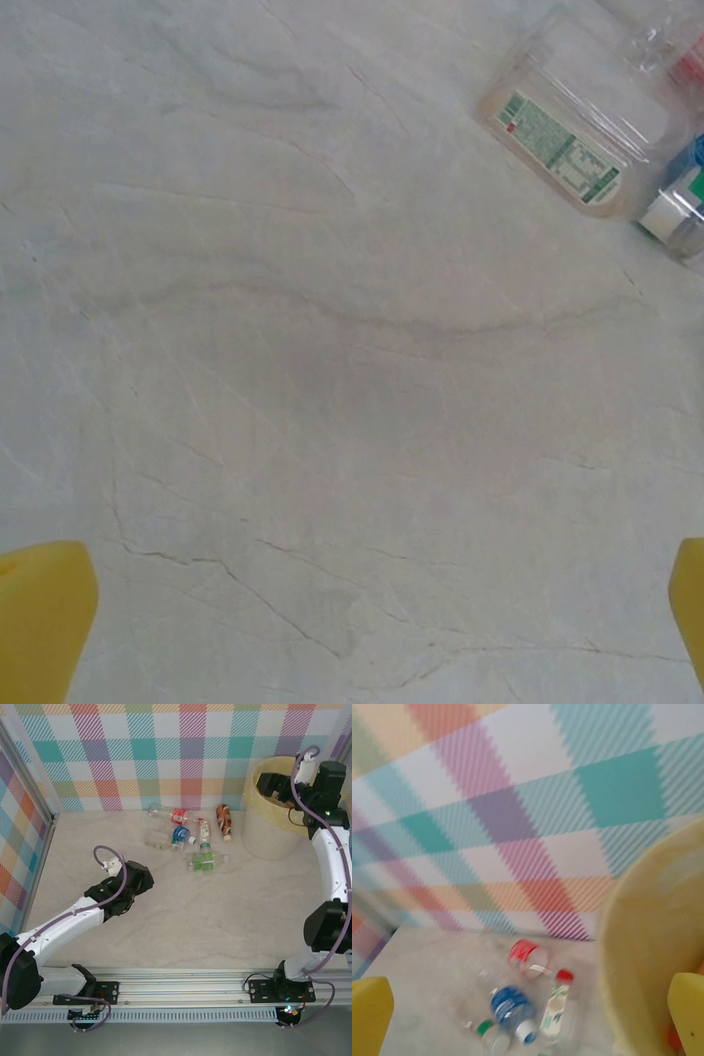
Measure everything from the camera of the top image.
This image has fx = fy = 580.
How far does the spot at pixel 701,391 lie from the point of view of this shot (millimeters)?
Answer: 302mm
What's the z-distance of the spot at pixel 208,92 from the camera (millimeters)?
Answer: 293mm
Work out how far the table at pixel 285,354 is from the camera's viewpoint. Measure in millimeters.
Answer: 256mm
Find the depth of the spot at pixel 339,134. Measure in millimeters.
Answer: 303mm
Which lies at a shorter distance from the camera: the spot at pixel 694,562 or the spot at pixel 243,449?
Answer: the spot at pixel 694,562
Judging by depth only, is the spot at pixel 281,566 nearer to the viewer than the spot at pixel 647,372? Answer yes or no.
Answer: yes
